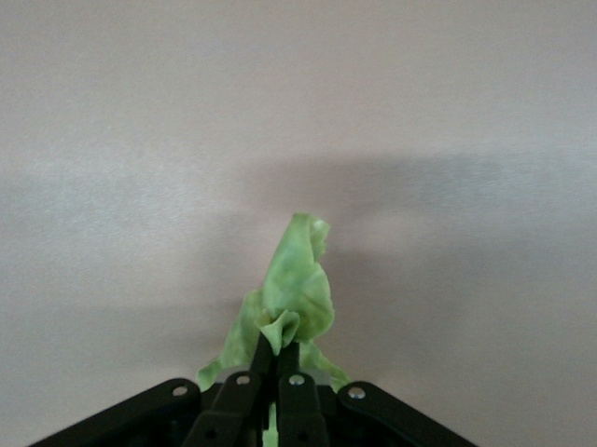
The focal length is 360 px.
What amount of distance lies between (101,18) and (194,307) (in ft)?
0.539

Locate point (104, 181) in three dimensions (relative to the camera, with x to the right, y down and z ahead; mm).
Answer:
(-108, -26, 198)

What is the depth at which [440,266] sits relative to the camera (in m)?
0.212

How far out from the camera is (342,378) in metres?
0.166

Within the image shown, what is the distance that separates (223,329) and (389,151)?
0.139 metres

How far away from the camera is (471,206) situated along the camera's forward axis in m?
0.210

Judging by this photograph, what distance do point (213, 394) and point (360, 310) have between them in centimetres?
11.7

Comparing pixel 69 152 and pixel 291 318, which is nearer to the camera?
pixel 291 318

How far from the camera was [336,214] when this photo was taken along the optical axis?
206 millimetres

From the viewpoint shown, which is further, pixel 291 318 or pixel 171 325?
pixel 171 325

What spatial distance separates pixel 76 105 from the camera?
0.634 ft

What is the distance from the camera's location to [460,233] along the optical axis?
211 millimetres

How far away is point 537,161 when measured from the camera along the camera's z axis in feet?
0.685

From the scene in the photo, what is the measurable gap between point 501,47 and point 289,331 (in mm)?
194

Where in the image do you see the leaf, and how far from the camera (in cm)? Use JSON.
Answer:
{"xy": [294, 293], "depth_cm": 14.7}

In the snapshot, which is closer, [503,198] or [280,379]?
[280,379]

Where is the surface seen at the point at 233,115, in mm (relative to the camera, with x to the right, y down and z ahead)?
(-37, -61, 198)

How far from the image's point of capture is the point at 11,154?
0.637 feet
